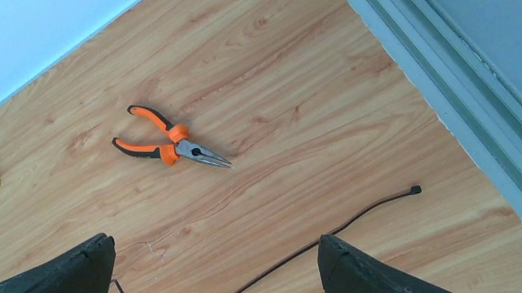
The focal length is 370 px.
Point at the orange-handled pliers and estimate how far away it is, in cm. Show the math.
Position in the image: (180, 147)
Endpoints: (166, 163), (184, 125)
Apparent size = √((184 − 166)² + (163 − 125)²) = 42 px
True size ≈ 4.6 cm
Distance = focal length × true size ÷ apparent size = 370 × 4.6 ÷ 42 = 40.5 cm
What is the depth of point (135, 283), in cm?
39.8
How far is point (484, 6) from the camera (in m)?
0.336
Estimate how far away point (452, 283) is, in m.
0.288
